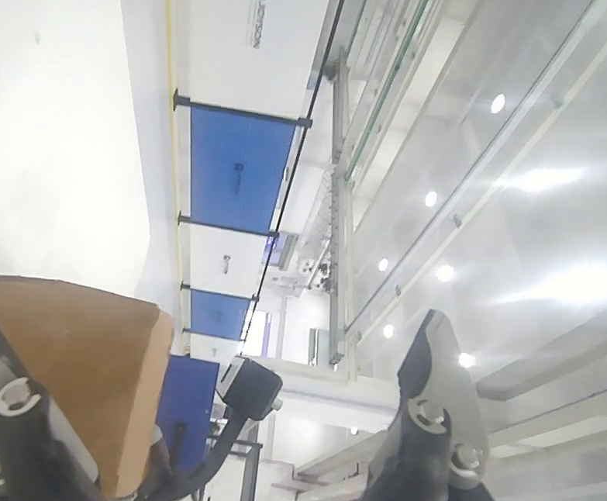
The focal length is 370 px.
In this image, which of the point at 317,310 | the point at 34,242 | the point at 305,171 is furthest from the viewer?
the point at 317,310

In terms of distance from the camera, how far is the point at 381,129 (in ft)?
19.280

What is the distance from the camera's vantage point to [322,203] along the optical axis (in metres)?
6.321

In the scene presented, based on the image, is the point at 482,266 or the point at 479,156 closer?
the point at 479,156

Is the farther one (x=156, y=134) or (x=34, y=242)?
(x=156, y=134)

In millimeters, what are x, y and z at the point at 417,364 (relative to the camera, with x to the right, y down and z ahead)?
(32, 32, 108)

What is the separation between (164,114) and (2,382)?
10.564ft

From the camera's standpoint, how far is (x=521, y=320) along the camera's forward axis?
5.069 metres

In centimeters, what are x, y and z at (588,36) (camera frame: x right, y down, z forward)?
(239.7, -180.6, 359.6)

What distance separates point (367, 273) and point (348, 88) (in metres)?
2.909

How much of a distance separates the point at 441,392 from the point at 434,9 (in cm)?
580.0

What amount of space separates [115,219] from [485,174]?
4.801 m

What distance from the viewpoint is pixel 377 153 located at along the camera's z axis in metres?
6.149

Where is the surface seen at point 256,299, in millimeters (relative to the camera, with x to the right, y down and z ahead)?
(-633, 663, 5017)

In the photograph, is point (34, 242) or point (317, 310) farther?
point (317, 310)

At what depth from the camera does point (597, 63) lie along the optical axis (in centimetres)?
357.0

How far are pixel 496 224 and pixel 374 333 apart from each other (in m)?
2.907

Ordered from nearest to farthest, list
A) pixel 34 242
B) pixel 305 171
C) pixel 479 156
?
pixel 34 242 < pixel 479 156 < pixel 305 171

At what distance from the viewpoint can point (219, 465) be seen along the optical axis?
0.232 metres

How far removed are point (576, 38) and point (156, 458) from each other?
4550 mm

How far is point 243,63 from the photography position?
289.2 cm

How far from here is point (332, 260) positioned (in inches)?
261.29

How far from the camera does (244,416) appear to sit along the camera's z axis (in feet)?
0.774
